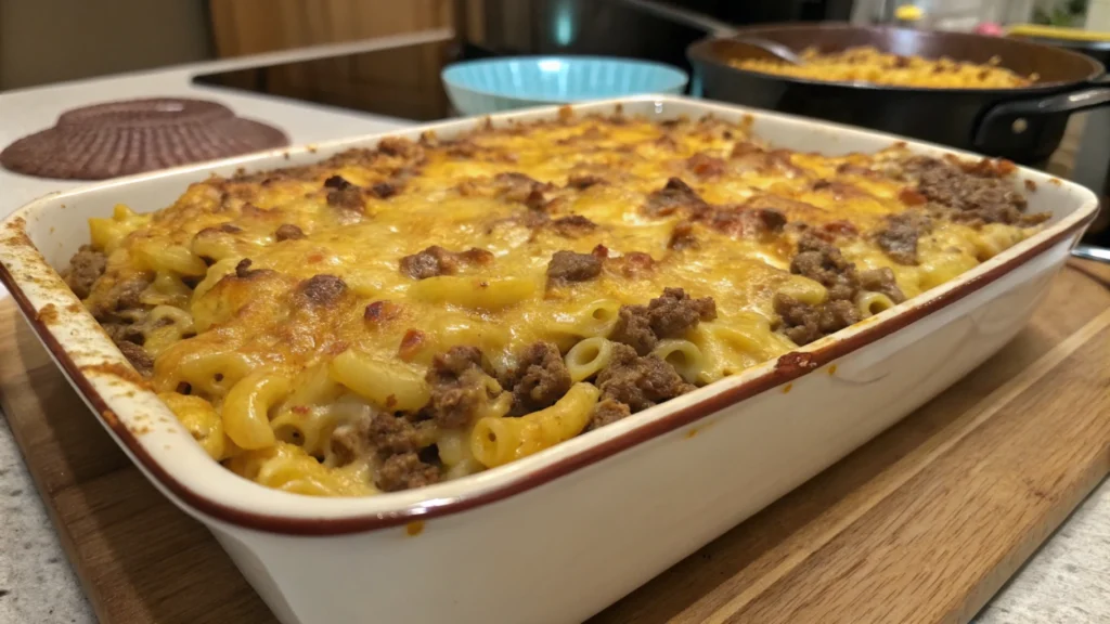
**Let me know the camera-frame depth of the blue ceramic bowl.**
30.0 inches.

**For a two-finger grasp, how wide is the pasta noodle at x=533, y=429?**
0.4 inches.

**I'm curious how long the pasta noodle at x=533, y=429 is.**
1.5 inches.

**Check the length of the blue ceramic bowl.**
6.1 inches.

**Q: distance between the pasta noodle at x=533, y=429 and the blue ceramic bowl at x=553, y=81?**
19.0 inches.

